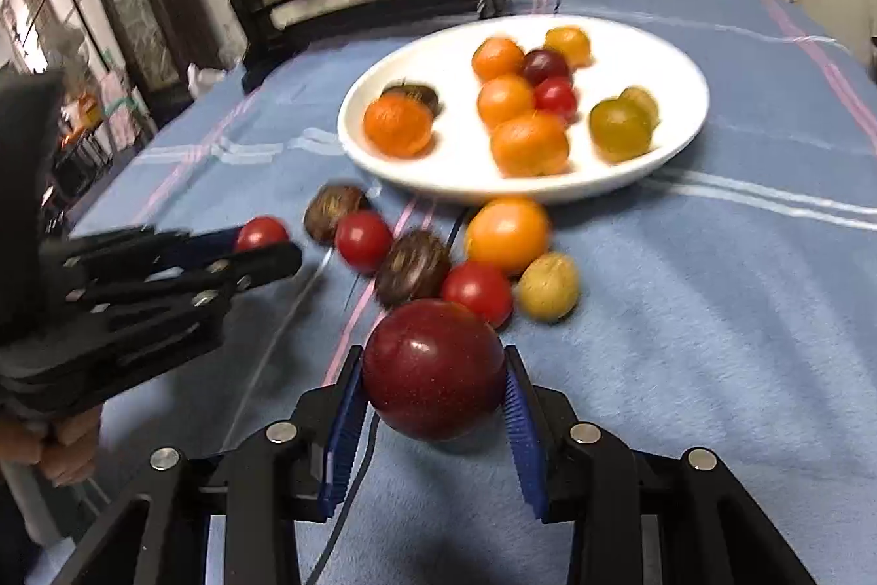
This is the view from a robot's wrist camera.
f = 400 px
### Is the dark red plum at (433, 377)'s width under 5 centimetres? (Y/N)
Y

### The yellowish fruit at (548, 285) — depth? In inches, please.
6.1

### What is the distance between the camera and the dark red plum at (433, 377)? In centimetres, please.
9.6

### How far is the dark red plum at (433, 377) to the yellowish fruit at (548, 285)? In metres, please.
0.075

